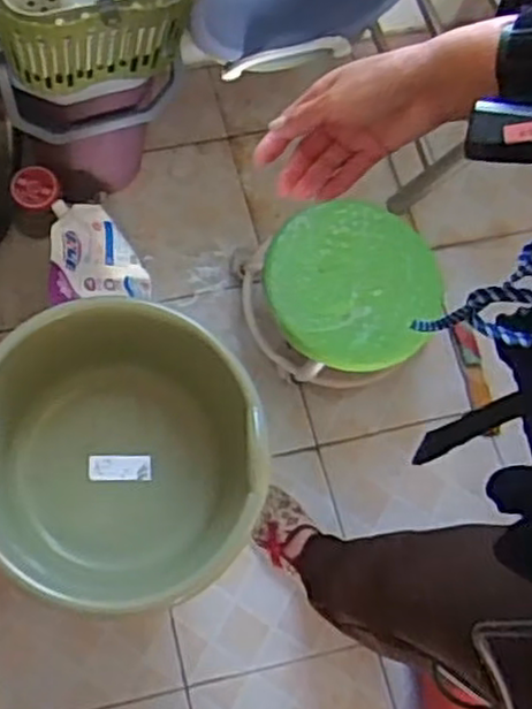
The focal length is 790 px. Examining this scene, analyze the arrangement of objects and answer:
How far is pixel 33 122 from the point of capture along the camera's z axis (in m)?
1.054

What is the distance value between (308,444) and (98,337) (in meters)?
0.537

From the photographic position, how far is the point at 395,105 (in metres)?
0.550

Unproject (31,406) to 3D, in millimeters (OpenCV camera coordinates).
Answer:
(-300, 65, 990)

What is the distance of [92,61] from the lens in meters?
0.960

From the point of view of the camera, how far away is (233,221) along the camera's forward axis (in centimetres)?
142.4

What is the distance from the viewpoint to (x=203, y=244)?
4.663 ft

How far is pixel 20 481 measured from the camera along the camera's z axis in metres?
0.981

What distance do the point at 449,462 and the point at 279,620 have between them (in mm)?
373

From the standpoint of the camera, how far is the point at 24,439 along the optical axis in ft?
3.248

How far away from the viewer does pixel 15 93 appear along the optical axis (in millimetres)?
1014

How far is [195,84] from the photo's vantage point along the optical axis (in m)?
1.480

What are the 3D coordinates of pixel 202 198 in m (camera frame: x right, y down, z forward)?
(-0.121, -0.291, 1.437)

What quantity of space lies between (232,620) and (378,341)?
47.7 centimetres

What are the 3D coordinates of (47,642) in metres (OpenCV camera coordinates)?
(-0.336, 0.427, 1.226)

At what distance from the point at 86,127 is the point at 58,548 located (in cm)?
57.5
